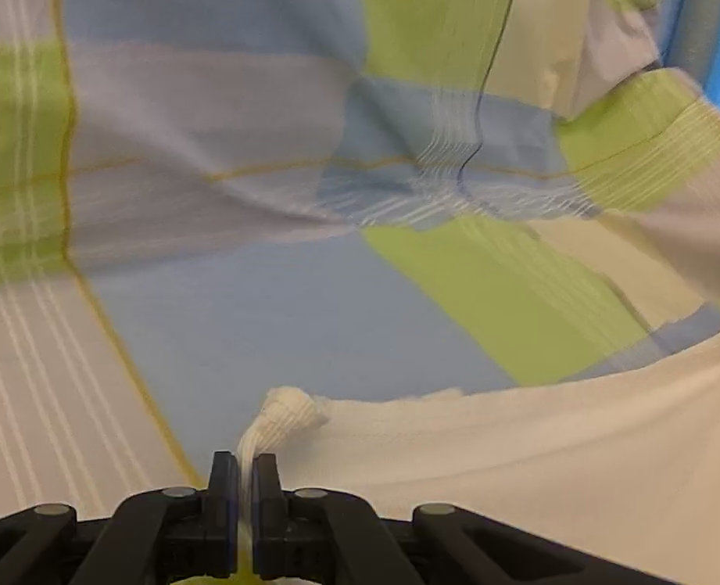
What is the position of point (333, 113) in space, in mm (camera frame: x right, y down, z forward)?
(-12, -99, 313)

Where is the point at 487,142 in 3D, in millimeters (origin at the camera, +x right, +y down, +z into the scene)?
(108, -123, 466)

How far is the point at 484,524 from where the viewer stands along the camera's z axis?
0.296 ft

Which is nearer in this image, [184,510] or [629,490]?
[184,510]

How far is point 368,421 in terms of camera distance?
20.5 centimetres

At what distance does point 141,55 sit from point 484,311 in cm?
21.9

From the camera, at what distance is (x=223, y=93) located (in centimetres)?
25.2

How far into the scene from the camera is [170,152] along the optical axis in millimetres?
249

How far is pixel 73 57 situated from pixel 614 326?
34.2 centimetres

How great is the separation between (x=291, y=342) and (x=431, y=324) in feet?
0.261

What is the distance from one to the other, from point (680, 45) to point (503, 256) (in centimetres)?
45.9

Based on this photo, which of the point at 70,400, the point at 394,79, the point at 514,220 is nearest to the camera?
the point at 70,400

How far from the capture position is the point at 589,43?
517mm

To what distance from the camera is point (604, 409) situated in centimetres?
25.3

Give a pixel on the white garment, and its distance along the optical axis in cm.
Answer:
(533, 475), 21.0 cm

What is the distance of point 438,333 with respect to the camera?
0.291m

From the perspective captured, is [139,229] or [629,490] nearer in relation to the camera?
[629,490]

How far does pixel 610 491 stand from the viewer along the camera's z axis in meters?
0.217
